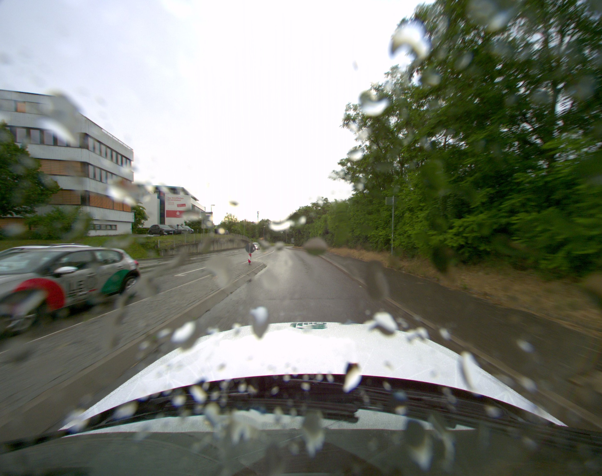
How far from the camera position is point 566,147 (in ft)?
11.8

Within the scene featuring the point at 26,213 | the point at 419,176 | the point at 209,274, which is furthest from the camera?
the point at 26,213

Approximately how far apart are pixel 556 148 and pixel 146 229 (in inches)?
2557

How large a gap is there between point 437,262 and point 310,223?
48.8m

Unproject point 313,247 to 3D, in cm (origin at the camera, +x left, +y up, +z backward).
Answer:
(-161, -202, -4421)

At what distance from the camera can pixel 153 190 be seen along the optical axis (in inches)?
2312

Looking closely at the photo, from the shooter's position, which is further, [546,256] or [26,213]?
[26,213]

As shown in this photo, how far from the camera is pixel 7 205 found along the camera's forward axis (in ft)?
62.3

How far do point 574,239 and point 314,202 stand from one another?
49.2 meters

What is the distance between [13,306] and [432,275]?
10.1 metres

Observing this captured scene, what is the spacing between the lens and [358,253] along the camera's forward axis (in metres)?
17.7

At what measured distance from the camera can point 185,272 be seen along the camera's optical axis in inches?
446

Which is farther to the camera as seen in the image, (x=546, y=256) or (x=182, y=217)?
(x=182, y=217)

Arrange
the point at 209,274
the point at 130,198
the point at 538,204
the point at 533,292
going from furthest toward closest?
the point at 130,198 → the point at 209,274 → the point at 538,204 → the point at 533,292

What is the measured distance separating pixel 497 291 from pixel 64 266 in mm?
9319

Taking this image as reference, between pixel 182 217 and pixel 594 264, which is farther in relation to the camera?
pixel 182 217

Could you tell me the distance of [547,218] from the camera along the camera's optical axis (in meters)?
4.53

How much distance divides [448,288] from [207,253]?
97.6 ft

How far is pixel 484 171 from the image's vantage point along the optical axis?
6.59m

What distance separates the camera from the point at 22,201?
19895 mm

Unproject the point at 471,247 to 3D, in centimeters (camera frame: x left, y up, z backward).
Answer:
(-526, -33, -710)

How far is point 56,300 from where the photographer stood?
176 inches

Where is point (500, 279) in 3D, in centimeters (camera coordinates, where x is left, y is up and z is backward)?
(-494, -107, -568)
